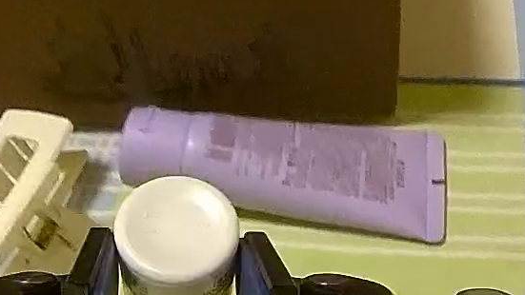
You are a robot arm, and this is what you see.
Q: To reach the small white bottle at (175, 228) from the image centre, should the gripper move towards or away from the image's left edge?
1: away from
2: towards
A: 2
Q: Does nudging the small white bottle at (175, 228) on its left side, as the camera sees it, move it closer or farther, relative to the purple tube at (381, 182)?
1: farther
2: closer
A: 2
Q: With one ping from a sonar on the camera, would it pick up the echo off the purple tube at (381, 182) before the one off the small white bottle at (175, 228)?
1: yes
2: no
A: 2
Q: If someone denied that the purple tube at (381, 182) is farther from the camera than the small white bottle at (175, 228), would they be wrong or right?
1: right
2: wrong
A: 2
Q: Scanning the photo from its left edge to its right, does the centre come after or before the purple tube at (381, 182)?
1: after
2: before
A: 2
